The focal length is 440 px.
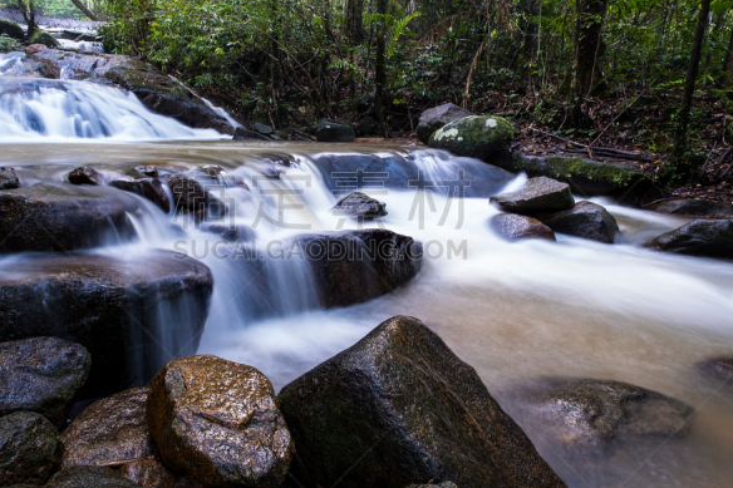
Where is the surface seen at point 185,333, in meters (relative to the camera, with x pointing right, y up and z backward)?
(-1.29, -0.63, -3.02)

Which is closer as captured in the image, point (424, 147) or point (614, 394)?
point (614, 394)

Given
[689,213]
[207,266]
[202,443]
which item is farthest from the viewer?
[689,213]

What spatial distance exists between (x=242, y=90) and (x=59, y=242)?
9.92 metres

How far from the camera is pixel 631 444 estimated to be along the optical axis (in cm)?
260

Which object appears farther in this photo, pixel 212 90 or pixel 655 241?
pixel 212 90

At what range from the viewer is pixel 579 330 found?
13.4 feet

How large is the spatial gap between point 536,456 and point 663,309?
10.1 feet

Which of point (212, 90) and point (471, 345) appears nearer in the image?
point (471, 345)

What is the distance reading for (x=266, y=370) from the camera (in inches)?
126

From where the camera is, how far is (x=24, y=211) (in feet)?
9.44

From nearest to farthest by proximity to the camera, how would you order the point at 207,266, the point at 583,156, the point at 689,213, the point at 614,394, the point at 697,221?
the point at 614,394 → the point at 207,266 → the point at 697,221 → the point at 689,213 → the point at 583,156

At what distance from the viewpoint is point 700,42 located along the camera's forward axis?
6.16 meters

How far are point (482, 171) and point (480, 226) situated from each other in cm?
198

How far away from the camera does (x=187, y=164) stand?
17.1 feet

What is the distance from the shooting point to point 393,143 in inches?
402

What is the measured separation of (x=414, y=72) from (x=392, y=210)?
6326 mm

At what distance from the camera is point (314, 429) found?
2.03 metres

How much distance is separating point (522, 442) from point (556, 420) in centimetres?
57

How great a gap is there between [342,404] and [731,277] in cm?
531

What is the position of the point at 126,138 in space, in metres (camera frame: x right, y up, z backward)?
(-4.84, 2.13, -8.19)

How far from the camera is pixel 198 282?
3083mm

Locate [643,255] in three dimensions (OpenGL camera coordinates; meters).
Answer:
(3.47, -0.12, -5.99)
